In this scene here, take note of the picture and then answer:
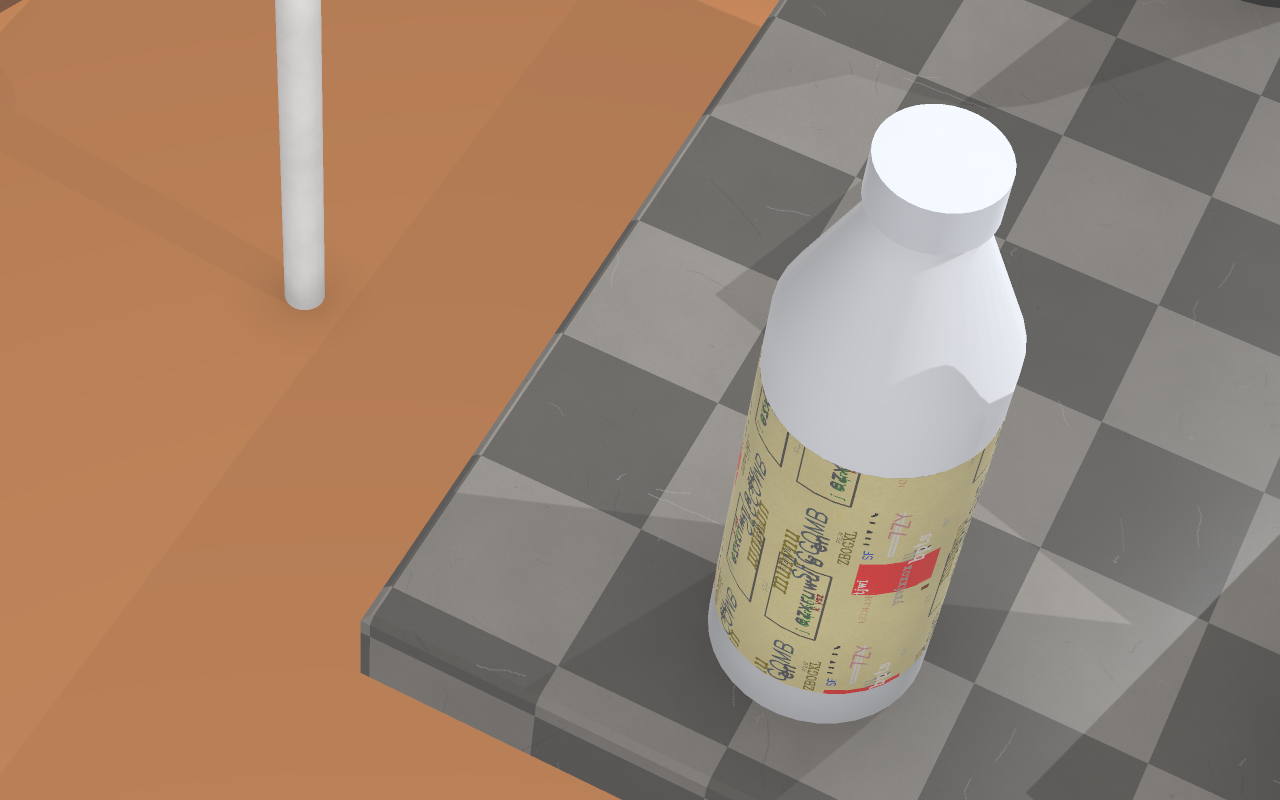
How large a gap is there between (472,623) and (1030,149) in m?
0.24

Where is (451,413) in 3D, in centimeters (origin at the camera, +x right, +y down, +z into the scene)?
(-12.9, 0.9, 178.8)

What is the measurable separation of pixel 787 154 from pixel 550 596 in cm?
17.2

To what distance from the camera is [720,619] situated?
2.169ft

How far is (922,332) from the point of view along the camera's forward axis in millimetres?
551

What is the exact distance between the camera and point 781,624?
63.4 cm

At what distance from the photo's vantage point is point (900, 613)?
627mm

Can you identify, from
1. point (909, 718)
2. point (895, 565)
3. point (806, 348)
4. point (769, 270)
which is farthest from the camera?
point (769, 270)

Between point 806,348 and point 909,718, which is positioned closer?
point 806,348

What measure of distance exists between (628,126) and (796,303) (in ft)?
4.61

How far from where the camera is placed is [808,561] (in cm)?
61.0

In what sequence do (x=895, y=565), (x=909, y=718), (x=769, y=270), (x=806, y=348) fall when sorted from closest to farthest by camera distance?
(x=806, y=348) < (x=895, y=565) < (x=909, y=718) < (x=769, y=270)

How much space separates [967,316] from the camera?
1.811 feet

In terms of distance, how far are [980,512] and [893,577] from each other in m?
0.10

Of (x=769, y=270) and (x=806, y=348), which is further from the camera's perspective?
(x=769, y=270)

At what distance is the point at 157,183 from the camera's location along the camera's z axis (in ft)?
6.19

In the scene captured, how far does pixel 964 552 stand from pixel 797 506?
0.12 m

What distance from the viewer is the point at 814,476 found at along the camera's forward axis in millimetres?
585

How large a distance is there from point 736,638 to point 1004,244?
173 mm

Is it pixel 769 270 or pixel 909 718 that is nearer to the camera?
pixel 909 718

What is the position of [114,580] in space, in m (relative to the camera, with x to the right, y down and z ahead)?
(-0.338, 0.116, 1.685)

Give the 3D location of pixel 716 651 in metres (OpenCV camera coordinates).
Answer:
(0.020, 0.064, 0.672)

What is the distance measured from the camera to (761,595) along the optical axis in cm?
63.2
